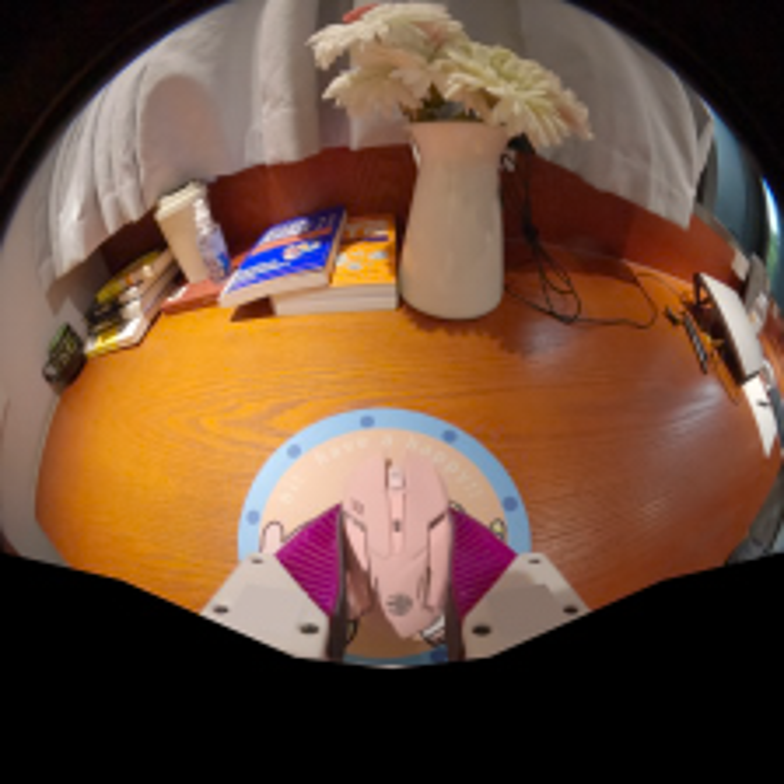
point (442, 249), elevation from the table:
0.080 metres
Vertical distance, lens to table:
0.222 metres
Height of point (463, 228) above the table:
0.105 metres
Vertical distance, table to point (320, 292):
0.030 metres
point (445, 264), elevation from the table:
0.065 metres
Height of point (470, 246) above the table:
0.086 metres
